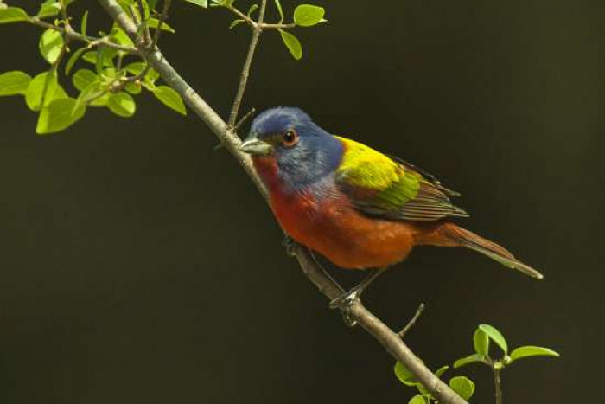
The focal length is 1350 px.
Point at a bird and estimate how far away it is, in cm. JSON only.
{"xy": [356, 197], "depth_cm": 52.3}
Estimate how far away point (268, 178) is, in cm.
49.5
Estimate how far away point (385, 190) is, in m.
0.537
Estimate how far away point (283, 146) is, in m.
0.495
